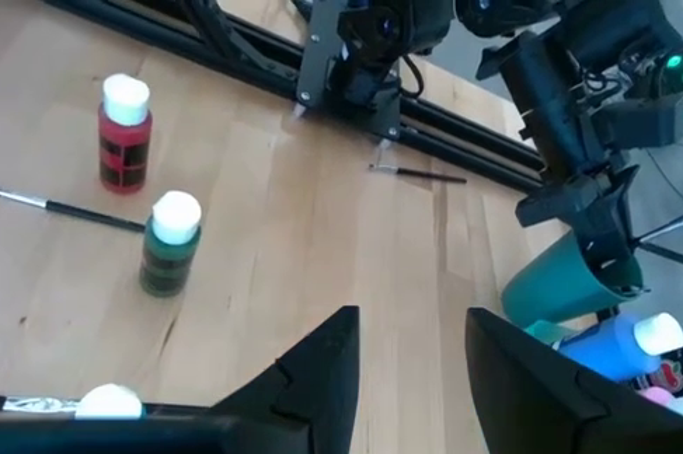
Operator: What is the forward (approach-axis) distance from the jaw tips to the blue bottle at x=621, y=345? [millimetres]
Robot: 204 mm
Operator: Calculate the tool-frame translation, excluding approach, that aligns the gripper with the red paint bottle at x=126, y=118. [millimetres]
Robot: Left by 178 mm, then up by 31 mm
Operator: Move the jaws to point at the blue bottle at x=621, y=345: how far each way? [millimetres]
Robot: Right by 178 mm, then down by 135 mm
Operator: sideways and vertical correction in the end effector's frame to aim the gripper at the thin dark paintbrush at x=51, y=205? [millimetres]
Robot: Left by 251 mm, then down by 31 mm
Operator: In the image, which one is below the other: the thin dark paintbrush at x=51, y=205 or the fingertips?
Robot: The fingertips
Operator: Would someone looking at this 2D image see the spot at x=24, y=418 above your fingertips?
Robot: No
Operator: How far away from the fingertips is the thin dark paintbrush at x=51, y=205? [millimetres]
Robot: 340 mm
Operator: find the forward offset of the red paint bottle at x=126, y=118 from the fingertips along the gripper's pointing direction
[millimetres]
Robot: 219 mm
